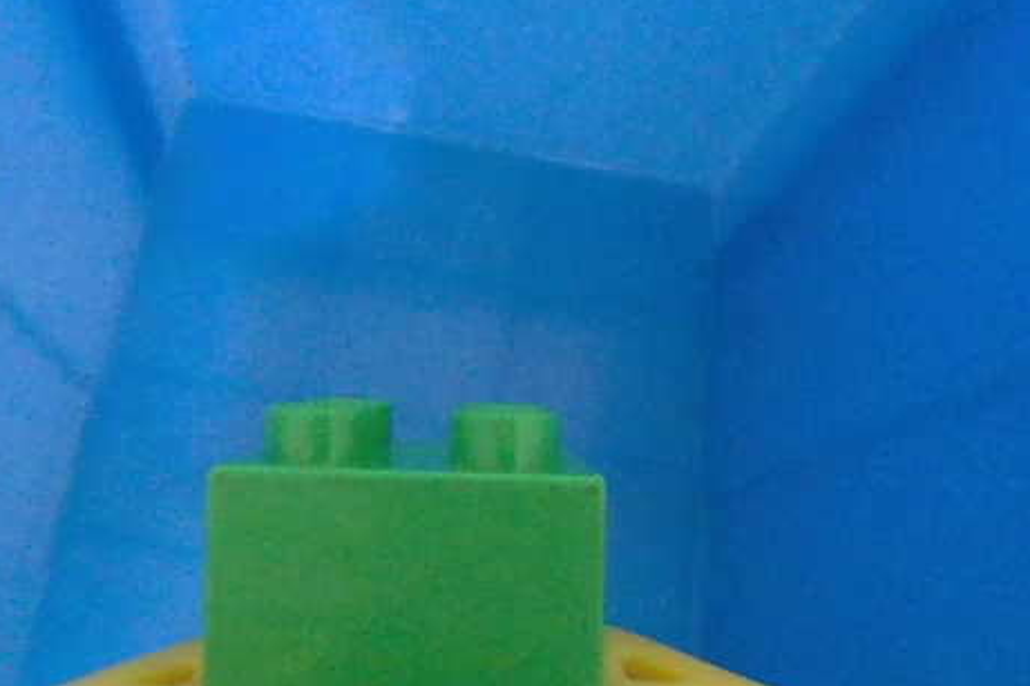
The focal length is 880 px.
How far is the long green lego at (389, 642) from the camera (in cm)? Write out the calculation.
True size ≈ 3.1 cm
Opposite edges: (207, 641), (602, 645)
Size in pixels = √((602 − 207)² + (645 − 641)²) = 395 px
Depth = focal length × true size ÷ size in pixels = 880 × 3.1 ÷ 395 = 6.9 cm
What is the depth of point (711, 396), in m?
0.184
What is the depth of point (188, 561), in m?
0.168
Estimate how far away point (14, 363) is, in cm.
13.6
